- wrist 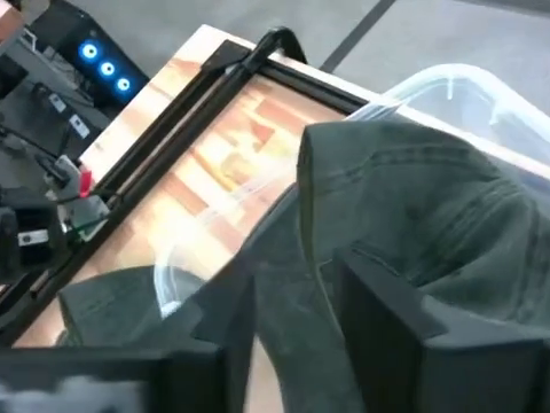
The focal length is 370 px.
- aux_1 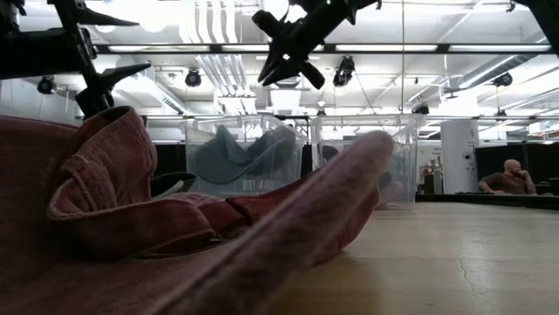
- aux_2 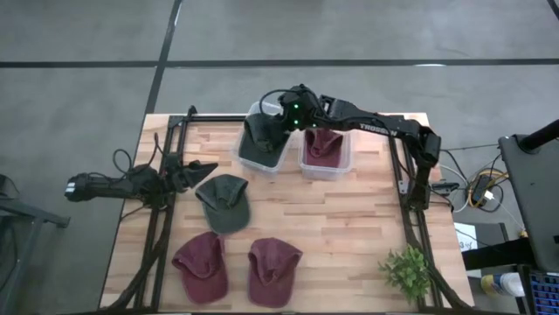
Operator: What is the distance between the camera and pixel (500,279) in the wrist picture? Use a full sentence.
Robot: From where the picture was taken, pixel (500,279) in the wrist picture is about 20.7cm away.
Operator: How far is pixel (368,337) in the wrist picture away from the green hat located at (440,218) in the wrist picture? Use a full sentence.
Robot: The distance from pixel (368,337) in the wrist picture to the green hat located at (440,218) in the wrist picture is 19.1cm.
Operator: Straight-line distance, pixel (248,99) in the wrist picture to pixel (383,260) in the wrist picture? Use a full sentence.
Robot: The actual distance between pixel (248,99) in the wrist picture and pixel (383,260) in the wrist picture is close to 33.8cm.
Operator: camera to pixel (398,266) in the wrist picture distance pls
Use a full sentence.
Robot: The z-distance from the camera to pixel (398,266) in the wrist picture is 26.2cm.
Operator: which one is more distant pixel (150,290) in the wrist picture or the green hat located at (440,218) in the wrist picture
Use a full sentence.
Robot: For pixel (150,290) in the wrist picture versus the green hat located at (440,218) in the wrist picture, the deeper object is pixel (150,290) in the wrist picture.
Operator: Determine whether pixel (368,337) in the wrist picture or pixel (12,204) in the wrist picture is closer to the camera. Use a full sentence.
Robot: Of pixel (368,337) in the wrist picture and pixel (12,204) in the wrist picture, the lower depth value goes to pixel (368,337) in the wrist picture.
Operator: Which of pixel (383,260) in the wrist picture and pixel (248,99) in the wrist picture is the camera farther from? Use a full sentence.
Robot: Ranking pixel (383,260) in the wrist picture and pixel (248,99) in the wrist picture by depth, the farther comes out as pixel (248,99) in the wrist picture.
